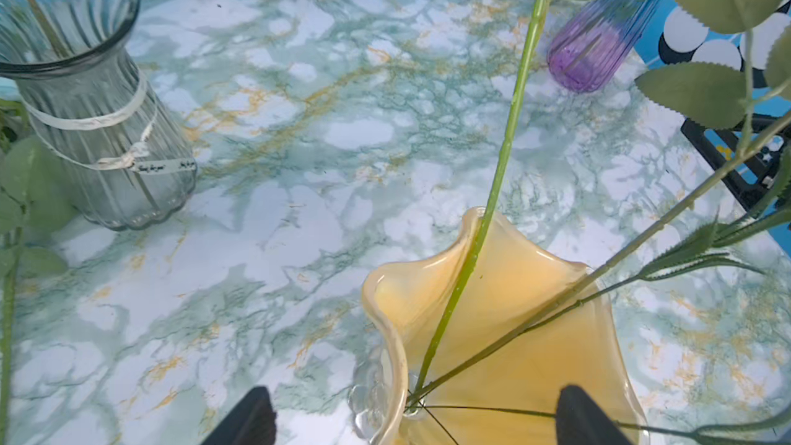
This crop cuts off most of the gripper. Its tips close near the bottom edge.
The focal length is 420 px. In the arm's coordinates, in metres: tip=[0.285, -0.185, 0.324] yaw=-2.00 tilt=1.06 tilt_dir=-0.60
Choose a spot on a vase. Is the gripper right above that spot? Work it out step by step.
Vase: at (100, 119)
Where the gripper would land: (299, 440)
Offset right in the picture ≈ -0.161 m
Offset up in the picture ≈ 0.165 m
Picture right, in the arm's axes = (cos(yaw), sin(yaw)) = (cos(-2.00), sin(-2.00)) = (-0.416, -0.909)
Picture up, in the arm's axes = (-sin(yaw), cos(yaw)) = (0.909, -0.416)
Move = offset right × picture right + offset up × picture up = -0.161 × (-0.416, -0.909) + 0.165 × (0.909, -0.416) = (0.217, 0.078) m
Target = tip + move = (0.285, -0.185) + (0.217, 0.078) = (0.502, -0.107) m
Distance to move = √(0.217² + 0.078²) = 0.231 m
Lined up (within 0.02 m)? 0.231 ≥ 0.02, so no
